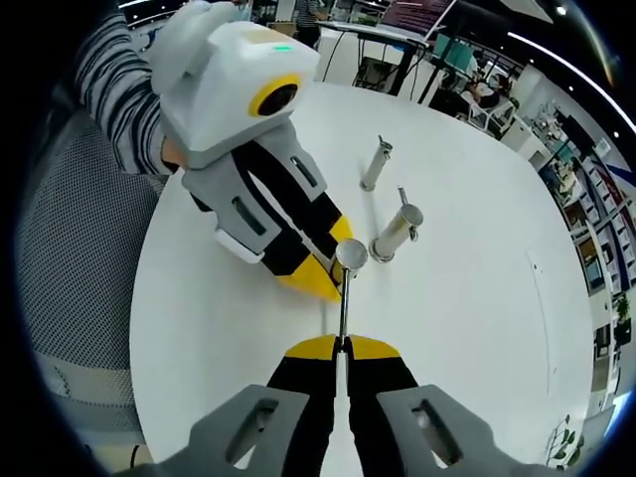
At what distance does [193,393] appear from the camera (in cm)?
10.9

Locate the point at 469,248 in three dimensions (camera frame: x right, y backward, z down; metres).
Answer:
(0.179, -0.228, 0.007)

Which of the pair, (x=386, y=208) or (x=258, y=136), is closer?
(x=258, y=136)

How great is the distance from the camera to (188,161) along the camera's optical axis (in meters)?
0.080

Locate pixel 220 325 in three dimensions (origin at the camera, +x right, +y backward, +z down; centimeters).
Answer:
(-8.9, -14.3, 6.6)

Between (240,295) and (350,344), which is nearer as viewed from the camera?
(350,344)

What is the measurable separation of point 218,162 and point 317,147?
19.0cm

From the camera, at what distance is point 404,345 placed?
0.530ft

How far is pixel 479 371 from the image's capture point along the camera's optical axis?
0.154m

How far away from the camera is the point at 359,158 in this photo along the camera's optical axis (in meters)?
0.264

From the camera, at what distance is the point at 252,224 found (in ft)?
0.370

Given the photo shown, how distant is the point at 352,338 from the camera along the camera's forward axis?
0.109 metres

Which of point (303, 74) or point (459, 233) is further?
point (459, 233)

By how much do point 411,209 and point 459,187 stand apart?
0.214 meters

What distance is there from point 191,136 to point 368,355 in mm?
123

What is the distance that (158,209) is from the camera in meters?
0.178

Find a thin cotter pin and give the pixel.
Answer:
(344, 302)

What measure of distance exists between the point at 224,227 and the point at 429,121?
0.499 meters
